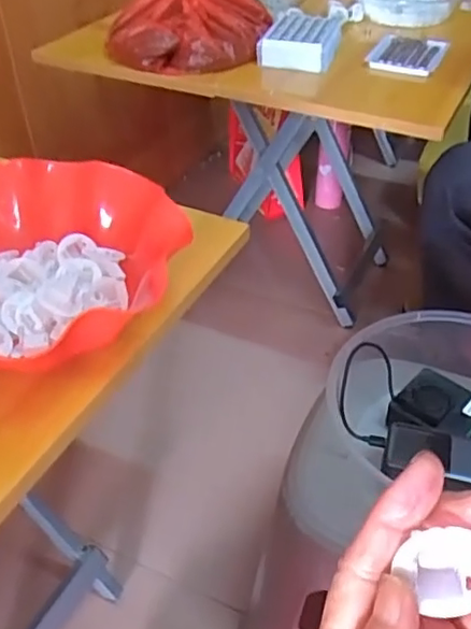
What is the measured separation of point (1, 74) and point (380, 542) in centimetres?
108.8

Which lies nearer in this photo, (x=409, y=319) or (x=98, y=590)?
(x=409, y=319)

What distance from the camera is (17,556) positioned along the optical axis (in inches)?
33.85

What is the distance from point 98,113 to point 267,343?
70.6cm

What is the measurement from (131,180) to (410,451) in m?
0.340

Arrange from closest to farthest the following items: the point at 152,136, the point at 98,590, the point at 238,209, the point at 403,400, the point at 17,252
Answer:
1. the point at 17,252
2. the point at 403,400
3. the point at 98,590
4. the point at 238,209
5. the point at 152,136

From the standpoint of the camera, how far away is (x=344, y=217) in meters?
1.542

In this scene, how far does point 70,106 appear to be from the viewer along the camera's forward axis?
1445mm

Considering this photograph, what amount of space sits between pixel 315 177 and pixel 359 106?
2.095ft

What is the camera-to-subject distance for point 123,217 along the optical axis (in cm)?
55.8

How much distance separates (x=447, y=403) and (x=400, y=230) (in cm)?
86.3

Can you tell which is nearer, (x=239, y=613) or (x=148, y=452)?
(x=239, y=613)

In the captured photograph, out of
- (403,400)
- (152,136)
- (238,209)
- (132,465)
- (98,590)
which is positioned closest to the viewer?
(403,400)

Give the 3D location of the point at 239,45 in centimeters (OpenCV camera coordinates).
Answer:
(0.6, -37.1, 87.2)

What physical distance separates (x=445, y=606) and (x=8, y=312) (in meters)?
0.351

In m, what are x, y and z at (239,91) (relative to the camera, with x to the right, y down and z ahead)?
(0.006, -0.297, 0.842)

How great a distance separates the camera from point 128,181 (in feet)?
1.725

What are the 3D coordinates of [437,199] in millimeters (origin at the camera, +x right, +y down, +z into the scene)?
(244, -139, 752)

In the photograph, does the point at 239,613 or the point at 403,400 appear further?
the point at 239,613

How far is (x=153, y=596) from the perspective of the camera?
2.769 ft

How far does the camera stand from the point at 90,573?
2.543ft

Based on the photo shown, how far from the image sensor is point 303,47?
85.9 cm

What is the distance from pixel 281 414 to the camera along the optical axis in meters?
1.069
